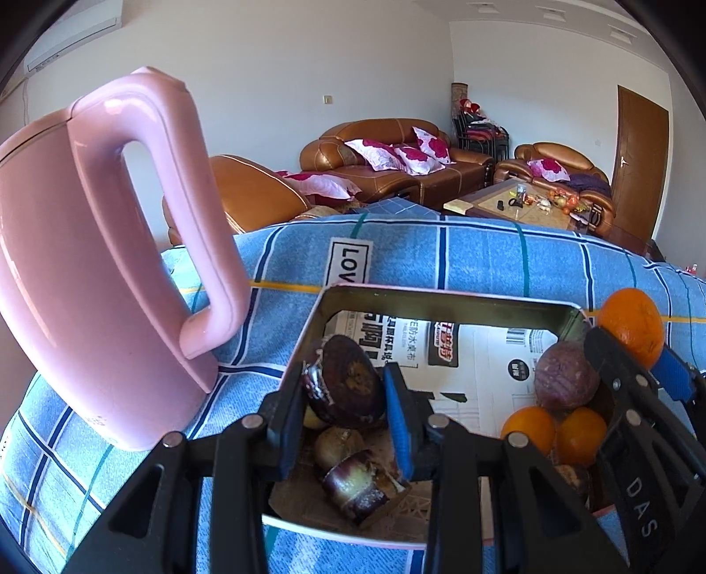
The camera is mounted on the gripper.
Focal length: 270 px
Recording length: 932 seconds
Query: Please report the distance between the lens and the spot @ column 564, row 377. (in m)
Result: Approximately 0.116 metres
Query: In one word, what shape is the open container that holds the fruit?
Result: Rectangular
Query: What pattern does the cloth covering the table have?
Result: It has a plaid pattern of crossing stripes.
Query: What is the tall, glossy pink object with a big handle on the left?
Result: It is a pink kettle or jug.
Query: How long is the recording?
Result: 932 seconds
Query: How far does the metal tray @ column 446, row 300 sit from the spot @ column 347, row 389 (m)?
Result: Approximately 0.109 metres
